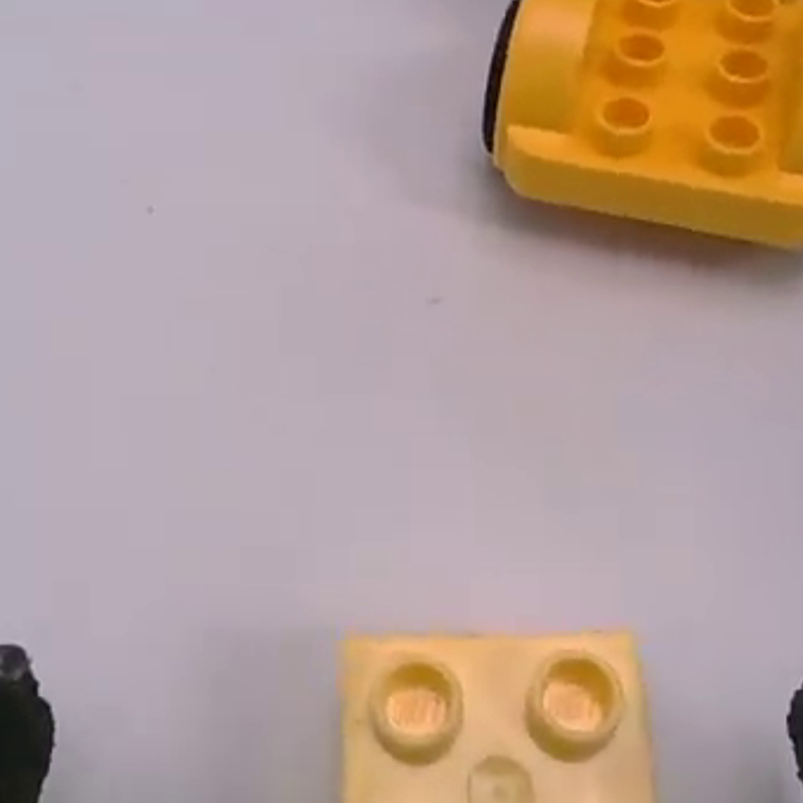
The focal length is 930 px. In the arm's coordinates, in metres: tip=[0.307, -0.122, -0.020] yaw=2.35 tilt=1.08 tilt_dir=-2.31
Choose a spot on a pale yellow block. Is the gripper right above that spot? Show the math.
Pale yellow block: at (501, 794)
Spot straight below the gripper: (417, 700)
Error right in the picture ≈ 0.008 m
Error up in the picture ≈ -0.009 m
Picture right, in the arm's axes = (cos(yaw), sin(yaw)) = (cos(2.35), sin(2.35)) = (-0.703, 0.711)
Picture up, in the arm's axes = (-sin(yaw), cos(yaw)) = (-0.711, -0.703)
Move = error right × picture right + error up × picture up = 0.008 × (-0.703, 0.711) + (-0.009) × (-0.711, -0.703) = (0.001, 0.012) m
Target = tip + move = (0.307, -0.122) + (0.001, 0.012) = (0.308, -0.110) m
Distance to move = √(0.001² + 0.012²) = 0.012 m
Lined up (within 0.02 m)? 0.012 < 0.02, so yes
